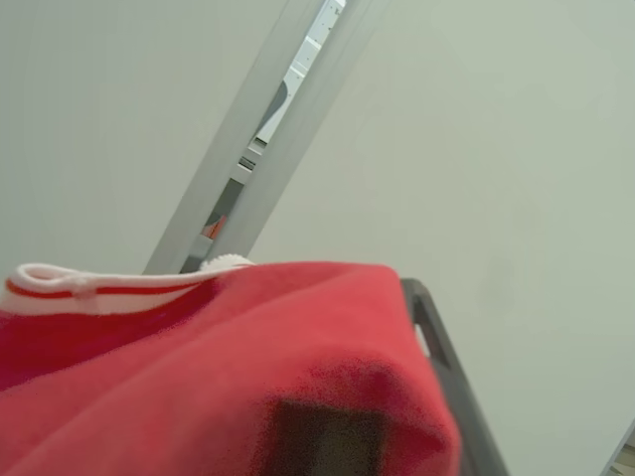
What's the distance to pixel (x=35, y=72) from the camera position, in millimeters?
It's roughly 438 mm from the lens.

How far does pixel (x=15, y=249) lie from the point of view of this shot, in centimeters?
The depth is 47.3 cm.

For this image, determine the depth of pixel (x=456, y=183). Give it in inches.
Maybe 24.8 in.

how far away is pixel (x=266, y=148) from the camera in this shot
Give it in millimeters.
The depth is 537 mm.

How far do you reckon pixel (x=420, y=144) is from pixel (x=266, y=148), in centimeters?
18.9 cm or so.

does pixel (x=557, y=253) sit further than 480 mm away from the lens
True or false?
True.

